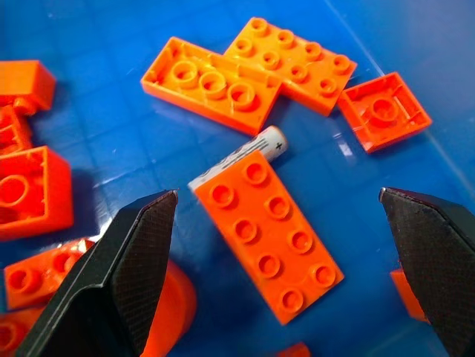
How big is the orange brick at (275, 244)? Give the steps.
Actual size ≈ 6.2 cm
Edge pixels: (225, 169), (313, 301)
Apparent size = sqrt((313 - 225)^2 + (301 - 169)^2) = 159 px
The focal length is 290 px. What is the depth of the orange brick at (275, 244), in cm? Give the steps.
Distance from the camera = focal length * actual size / apparent size = 290 * 6.2 / 159 = 11.3 cm
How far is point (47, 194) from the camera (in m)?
0.109
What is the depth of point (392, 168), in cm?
14.1
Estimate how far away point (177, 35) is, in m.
0.164
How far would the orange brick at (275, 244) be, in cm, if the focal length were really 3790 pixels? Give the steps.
Distance from the camera = focal length * actual size / apparent size = 3790 * 6.2 / 159 = 147.8 cm
